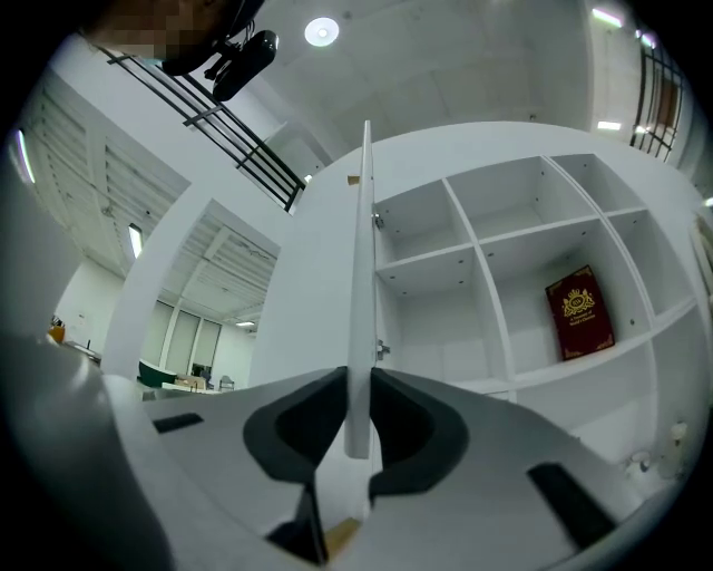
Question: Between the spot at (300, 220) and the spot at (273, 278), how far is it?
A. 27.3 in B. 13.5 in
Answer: A

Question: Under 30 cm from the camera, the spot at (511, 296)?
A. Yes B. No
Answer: B

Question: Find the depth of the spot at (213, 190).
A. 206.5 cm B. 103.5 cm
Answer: B

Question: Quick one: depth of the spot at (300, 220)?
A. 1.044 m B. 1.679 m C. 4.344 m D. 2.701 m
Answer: B

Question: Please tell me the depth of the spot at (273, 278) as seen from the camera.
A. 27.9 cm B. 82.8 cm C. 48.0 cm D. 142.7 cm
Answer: D

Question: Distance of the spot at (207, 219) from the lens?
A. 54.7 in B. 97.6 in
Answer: A

